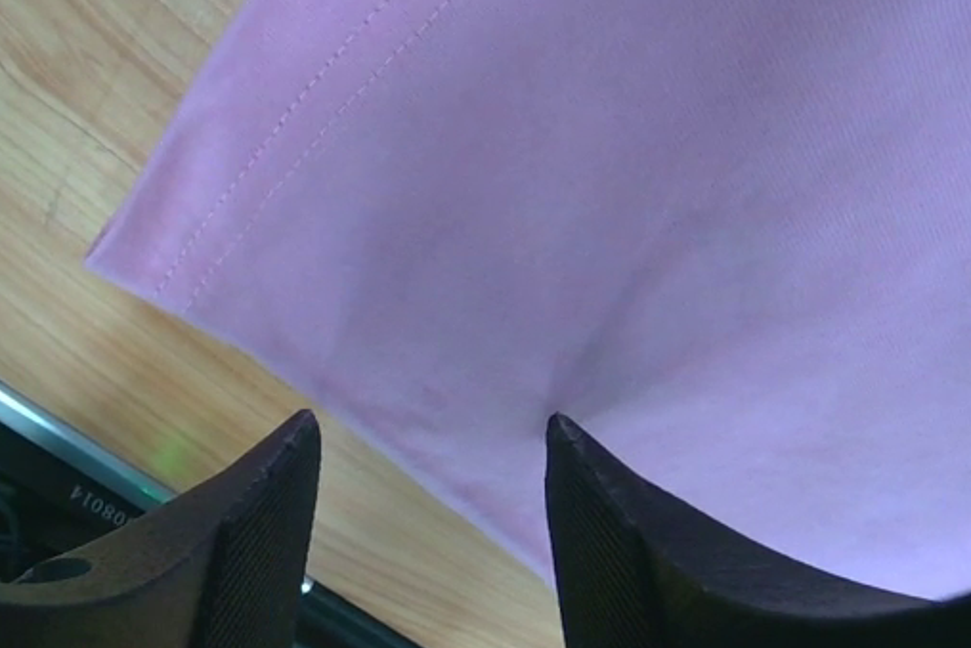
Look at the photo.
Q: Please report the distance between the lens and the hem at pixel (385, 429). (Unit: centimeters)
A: About 16 cm
